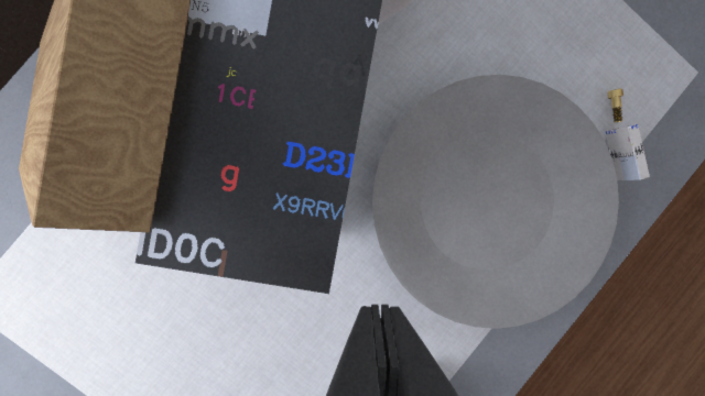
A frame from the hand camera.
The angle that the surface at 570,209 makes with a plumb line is 70°.
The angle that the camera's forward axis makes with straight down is 4°.
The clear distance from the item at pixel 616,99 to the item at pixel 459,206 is 3.7 cm.
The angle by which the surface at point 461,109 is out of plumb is 64°.
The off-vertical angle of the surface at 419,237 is 71°.
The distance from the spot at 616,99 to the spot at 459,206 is 18.5 cm.
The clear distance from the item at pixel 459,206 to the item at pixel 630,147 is 1.9 cm.
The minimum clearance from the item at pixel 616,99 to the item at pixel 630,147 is 0.6 cm.
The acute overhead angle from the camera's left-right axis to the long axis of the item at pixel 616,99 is 82°.
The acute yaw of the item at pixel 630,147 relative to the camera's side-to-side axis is 75°.
